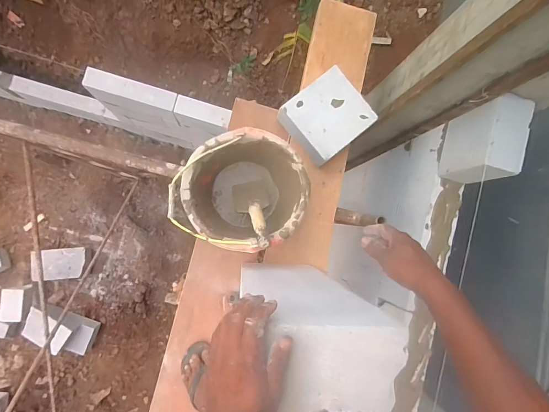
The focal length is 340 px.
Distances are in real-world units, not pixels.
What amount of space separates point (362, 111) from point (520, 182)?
0.983m

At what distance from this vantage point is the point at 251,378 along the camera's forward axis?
345 mm

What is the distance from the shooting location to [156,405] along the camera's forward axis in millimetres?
969

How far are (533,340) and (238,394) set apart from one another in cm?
140.2

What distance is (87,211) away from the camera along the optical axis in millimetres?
2623

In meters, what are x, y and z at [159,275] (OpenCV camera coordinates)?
(-0.908, 0.548, 2.711)

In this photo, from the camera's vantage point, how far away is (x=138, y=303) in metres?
2.590

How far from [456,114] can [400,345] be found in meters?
0.873

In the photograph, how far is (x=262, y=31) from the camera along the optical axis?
2643 mm

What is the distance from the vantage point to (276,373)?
355 mm

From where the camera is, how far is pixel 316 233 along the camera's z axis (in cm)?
102.5

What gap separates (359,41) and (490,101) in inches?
17.42

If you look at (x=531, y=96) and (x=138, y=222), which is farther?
(x=138, y=222)

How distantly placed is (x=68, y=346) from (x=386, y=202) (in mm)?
2346

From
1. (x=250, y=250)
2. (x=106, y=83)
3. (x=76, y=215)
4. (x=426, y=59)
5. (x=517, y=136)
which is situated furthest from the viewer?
(x=76, y=215)

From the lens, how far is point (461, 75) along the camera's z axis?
883mm

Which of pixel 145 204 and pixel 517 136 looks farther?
pixel 145 204

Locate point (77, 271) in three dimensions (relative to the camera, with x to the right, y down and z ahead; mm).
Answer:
(-1461, 485, 2549)

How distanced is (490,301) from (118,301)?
244.7 cm

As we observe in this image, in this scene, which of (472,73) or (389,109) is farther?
(389,109)

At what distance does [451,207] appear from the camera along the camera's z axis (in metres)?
1.064

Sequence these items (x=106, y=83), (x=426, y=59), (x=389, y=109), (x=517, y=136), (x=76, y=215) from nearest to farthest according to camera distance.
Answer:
(x=517, y=136) → (x=426, y=59) → (x=389, y=109) → (x=106, y=83) → (x=76, y=215)

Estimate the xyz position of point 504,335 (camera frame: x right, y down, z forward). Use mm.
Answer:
(946, 533, 1395)
